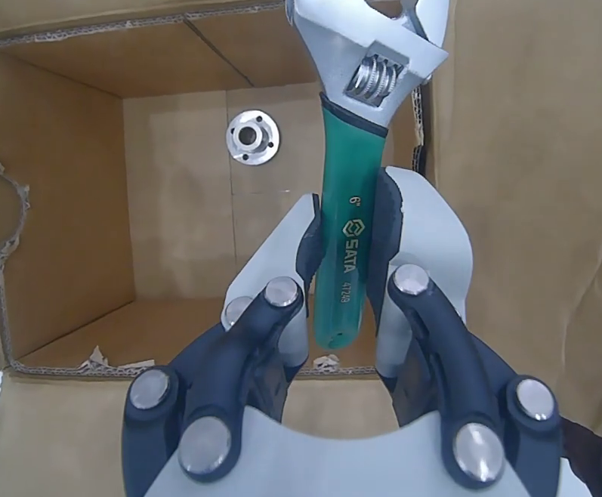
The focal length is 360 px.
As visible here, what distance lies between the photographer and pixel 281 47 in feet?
0.894

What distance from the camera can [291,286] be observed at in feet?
0.296

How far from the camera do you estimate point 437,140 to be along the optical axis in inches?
7.68

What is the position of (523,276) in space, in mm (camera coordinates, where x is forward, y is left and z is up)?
(164, -107, -15)

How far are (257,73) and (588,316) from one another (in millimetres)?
316

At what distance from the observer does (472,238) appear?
0.615 ft

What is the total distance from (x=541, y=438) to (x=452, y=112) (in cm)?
17.1

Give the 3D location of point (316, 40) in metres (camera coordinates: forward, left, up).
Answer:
(0.086, -0.003, 0.053)

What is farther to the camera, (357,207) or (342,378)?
(342,378)

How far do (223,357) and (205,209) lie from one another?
339 mm

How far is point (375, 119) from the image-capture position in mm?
98

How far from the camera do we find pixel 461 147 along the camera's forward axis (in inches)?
7.28

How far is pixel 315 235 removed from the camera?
11.0 centimetres

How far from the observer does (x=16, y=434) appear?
26.5 centimetres

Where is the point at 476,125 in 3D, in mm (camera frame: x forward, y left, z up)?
(175, -92, 65)

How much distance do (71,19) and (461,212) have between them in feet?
0.900

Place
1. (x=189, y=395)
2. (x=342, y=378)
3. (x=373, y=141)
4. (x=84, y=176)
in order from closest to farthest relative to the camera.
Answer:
(x=189, y=395) → (x=373, y=141) → (x=342, y=378) → (x=84, y=176)

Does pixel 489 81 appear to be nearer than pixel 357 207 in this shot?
No

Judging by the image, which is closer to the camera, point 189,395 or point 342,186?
point 189,395

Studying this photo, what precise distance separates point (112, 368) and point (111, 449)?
0.049 meters

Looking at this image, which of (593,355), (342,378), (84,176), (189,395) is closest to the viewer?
(189,395)

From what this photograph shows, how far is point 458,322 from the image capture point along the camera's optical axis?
0.254 feet

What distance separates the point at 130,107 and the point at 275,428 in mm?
418
